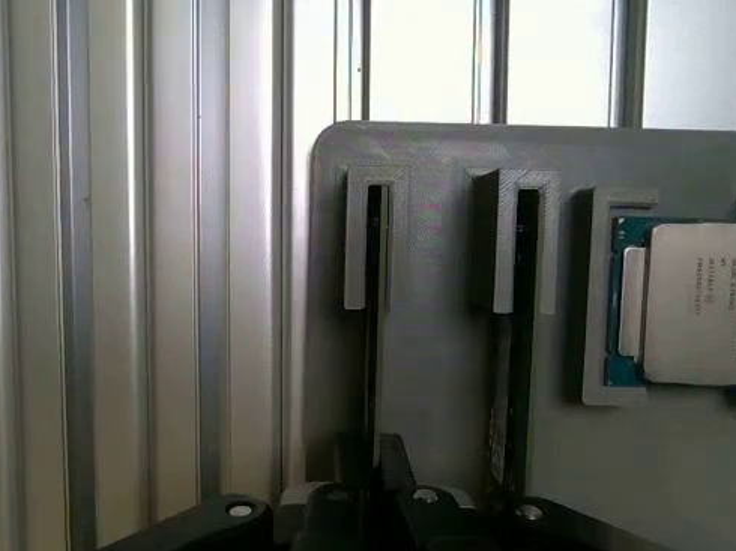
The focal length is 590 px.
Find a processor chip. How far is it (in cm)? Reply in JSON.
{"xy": [720, 302], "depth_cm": 15.0}
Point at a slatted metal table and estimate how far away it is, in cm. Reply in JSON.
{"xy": [68, 216], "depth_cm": 17.3}
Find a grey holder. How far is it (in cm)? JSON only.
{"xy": [442, 365], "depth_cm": 16.5}
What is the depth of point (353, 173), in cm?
14.7
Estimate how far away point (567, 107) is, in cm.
16.8
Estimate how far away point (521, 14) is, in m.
0.168
